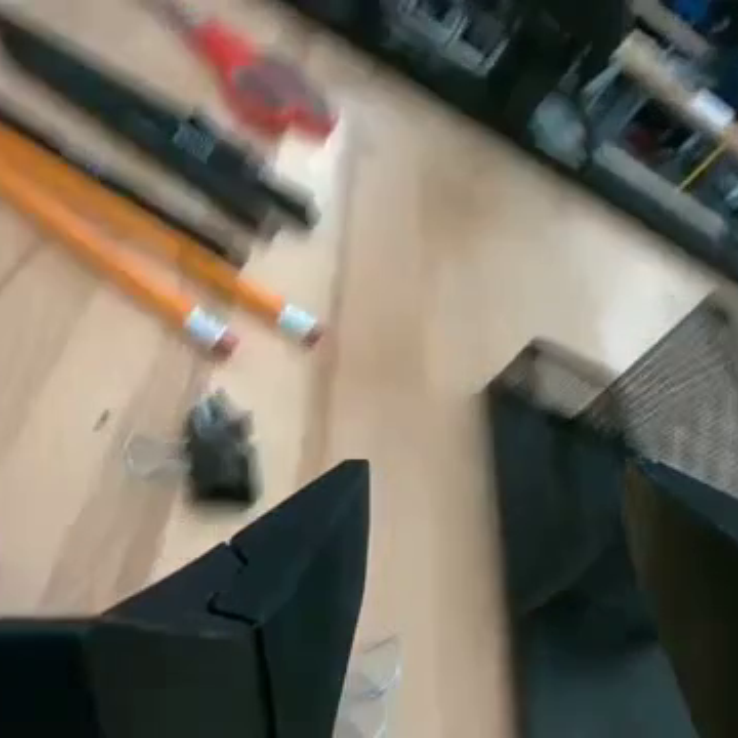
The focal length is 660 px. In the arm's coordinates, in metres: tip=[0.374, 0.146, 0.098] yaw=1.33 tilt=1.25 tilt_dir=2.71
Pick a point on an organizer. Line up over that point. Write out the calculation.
Organizer: at (673, 429)
Spot straight below the gripper: (256, 716)
Error right in the image ≈ 0.162 m
Error up in the image ≈ 0.146 m
Image right, in the arm's axes = (cos(yaw), sin(yaw)) = (cos(1.33), sin(1.33)) = (0.238, 0.971)
Image up, in the arm's axes = (-sin(yaw), cos(yaw)) = (-0.971, 0.238)
Move = error right · image right + error up · image up = 0.162 · (0.238, 0.971) + 0.146 · (-0.971, 0.238) = (-0.103, 0.192) m
New position = tip + move = (0.374, 0.146) + (-0.103, 0.192) = (0.271, 0.338) m
Length of the move = √((-0.103)² + 0.192²) = 0.218 m
Already lined up (within 0.02 m)? 0.218 ≥ 0.02, so no
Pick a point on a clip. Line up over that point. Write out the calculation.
Clip: at (218, 456)
Spot straight below the gripper: (256, 716)
Error right in the image ≈ -0.031 m
Error up in the image ≈ 0.068 m
Image right, in the arm's axes = (cos(yaw), sin(yaw)) = (cos(1.33), sin(1.33)) = (0.238, 0.971)
Image up, in the arm's axes = (-sin(yaw), cos(yaw)) = (-0.971, 0.238)
Move = error right · image right + error up · image up = -0.031 · (0.238, 0.971) + 0.068 · (-0.971, 0.238) = (-0.073, -0.014) m
New position = tip + move = (0.374, 0.146) + (-0.073, -0.014) = (0.301, 0.132) m
Length of the move = √((-0.073)² + (-0.014)²) = 0.074 m
Already lined up (within 0.02 m)? 0.074 ≥ 0.02, so no
